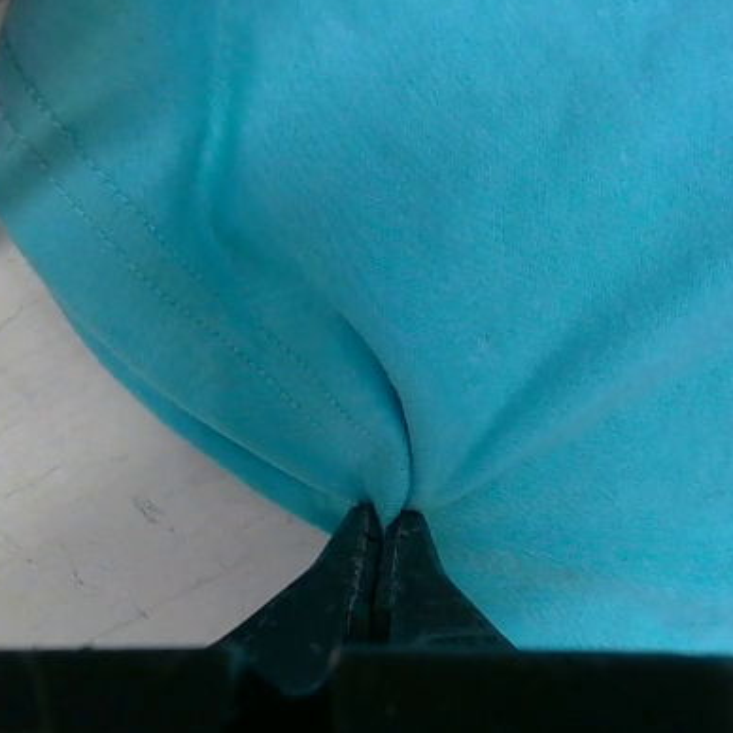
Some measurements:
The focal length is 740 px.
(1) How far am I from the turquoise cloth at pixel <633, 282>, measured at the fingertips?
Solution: 2.6 inches, roughly.
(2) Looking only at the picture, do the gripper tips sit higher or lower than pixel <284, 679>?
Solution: The gripper tips are higher in the picture.
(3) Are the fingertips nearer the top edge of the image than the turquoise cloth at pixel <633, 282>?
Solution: No.
